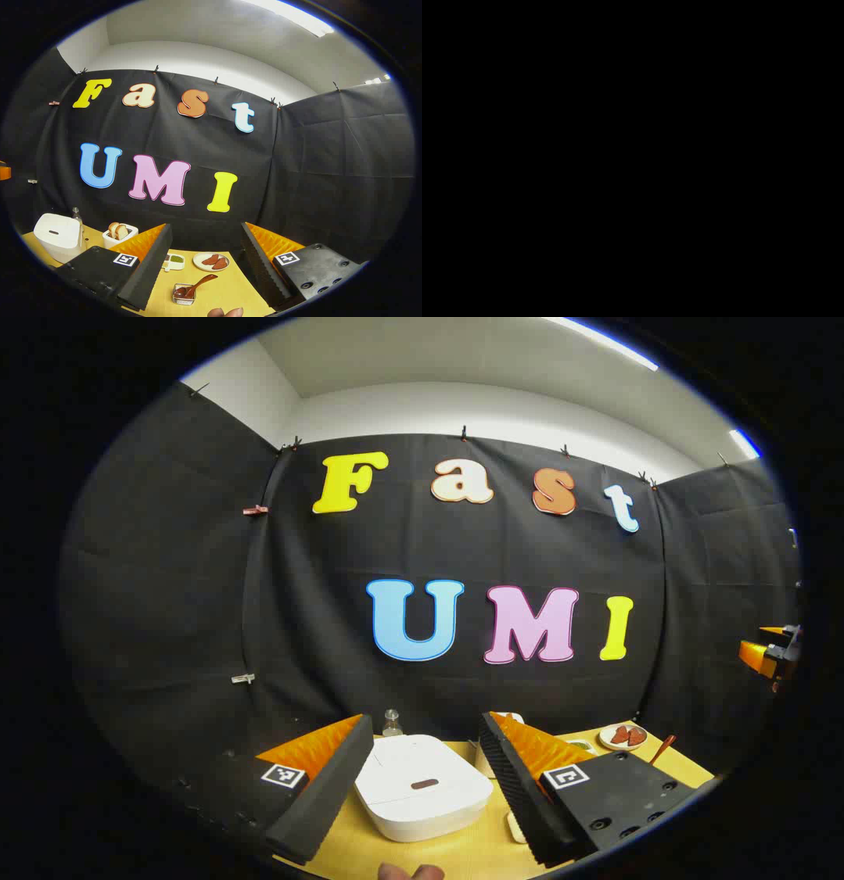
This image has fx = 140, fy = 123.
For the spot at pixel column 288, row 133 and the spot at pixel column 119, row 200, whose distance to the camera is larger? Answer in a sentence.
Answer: Comparing the spot at pixel column 119, row 200 and the spot at pixel column 288, row 133, the more distant object is the spot at pixel column 288, row 133.
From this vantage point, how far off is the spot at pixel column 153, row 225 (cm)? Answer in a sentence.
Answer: The depth of the spot at pixel column 153, row 225 is 75.2 centimetres.
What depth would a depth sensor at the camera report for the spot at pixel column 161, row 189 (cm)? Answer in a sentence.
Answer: The spot at pixel column 161, row 189 is at a depth of 79.9 centimetres.
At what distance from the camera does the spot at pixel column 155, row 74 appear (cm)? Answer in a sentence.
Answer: Measured from the camera, the spot at pixel column 155, row 74 is 88.6 centimetres away.
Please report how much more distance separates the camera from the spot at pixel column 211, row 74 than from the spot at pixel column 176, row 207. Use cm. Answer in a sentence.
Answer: How much farther the spot at pixel column 211, row 74 is than the spot at pixel column 176, row 207 from the camera: 31.4 centimetres.
